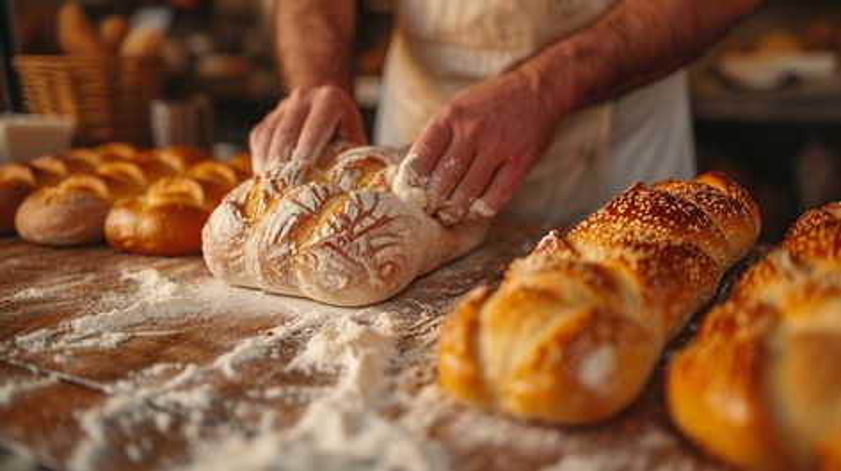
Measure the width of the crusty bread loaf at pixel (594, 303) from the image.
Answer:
13.5 cm.
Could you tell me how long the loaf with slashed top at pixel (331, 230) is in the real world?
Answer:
26.5 cm.
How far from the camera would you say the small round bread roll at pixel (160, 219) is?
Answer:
129.5 cm.
